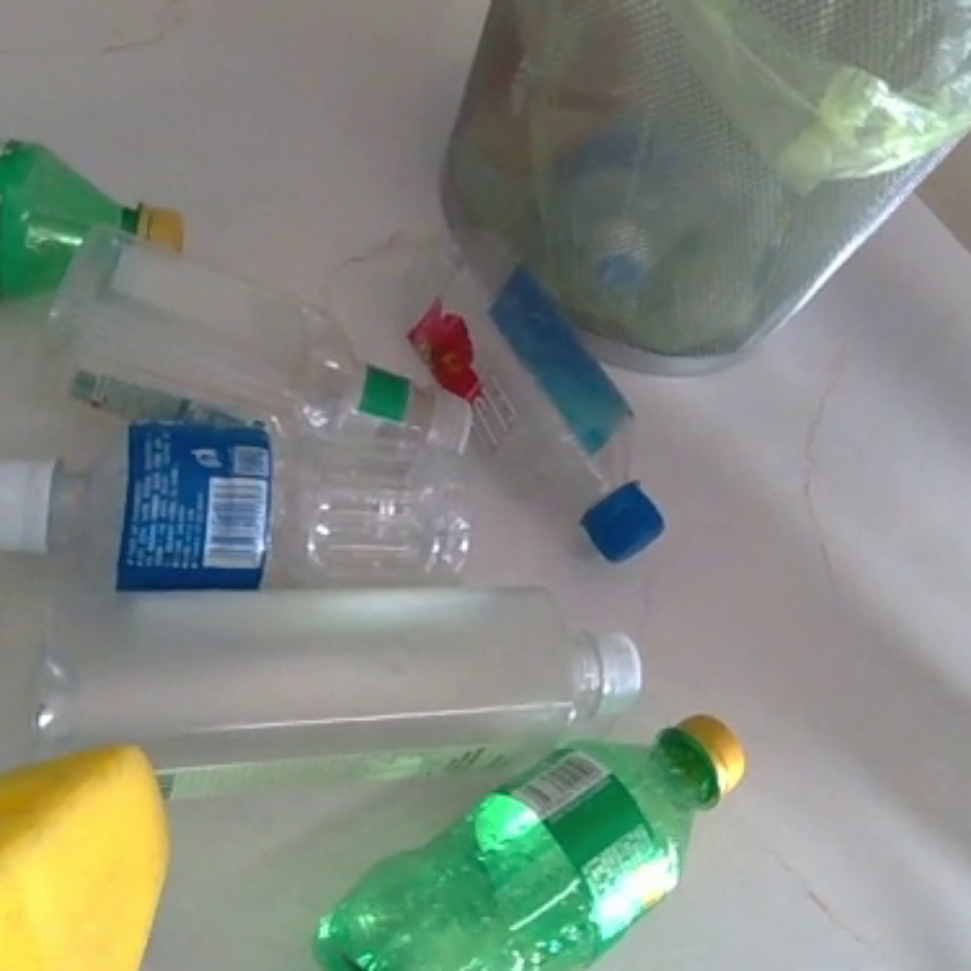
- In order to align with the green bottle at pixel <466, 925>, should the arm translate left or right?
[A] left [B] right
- [A] left
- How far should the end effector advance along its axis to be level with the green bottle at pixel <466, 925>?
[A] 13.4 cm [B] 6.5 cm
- [A] 13.4 cm
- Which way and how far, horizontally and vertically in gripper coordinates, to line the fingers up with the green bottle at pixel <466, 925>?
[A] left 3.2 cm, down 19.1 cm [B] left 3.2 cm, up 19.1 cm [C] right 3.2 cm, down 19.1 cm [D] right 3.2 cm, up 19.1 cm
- [A] left 3.2 cm, down 19.1 cm
